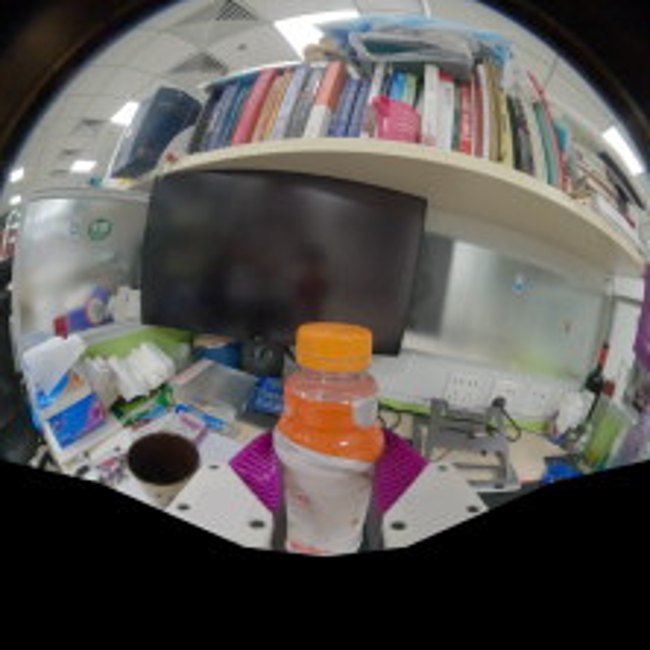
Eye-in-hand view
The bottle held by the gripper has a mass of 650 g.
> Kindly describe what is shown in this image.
A gripper with purple fingers holds a bottle of orange liquid before a cluttered desk, with a dark screen and a shelf of books behind it.
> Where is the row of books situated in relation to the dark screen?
The books stand on a shelf above the dark screen.
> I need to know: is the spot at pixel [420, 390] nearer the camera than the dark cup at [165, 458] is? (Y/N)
N
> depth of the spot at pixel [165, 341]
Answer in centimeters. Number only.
53.5
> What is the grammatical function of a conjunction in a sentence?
A conjunction joins words, phrases or clauses together.
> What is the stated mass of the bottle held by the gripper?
650 g
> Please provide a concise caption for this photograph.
Gripped bottle at a cluttered workspace
